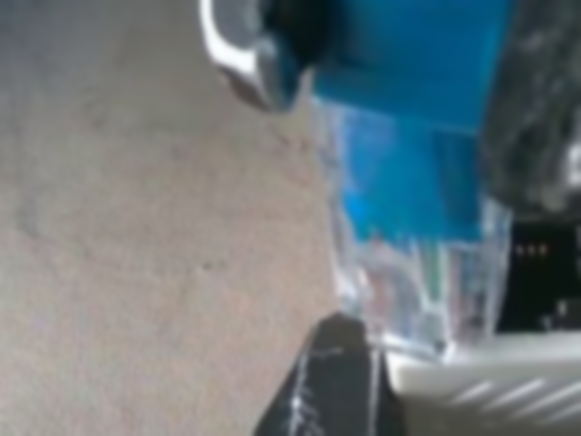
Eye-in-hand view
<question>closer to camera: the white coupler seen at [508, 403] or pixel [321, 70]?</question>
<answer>pixel [321, 70]</answer>
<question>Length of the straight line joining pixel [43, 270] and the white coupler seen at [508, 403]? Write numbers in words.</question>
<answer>six centimetres</answer>
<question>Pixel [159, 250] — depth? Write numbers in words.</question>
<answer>eleven centimetres</answer>
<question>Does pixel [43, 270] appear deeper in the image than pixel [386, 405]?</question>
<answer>yes</answer>
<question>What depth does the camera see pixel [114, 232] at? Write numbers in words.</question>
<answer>eleven centimetres</answer>
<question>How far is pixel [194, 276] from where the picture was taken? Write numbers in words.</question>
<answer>eleven centimetres</answer>
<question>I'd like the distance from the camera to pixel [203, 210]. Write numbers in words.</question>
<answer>twelve centimetres</answer>
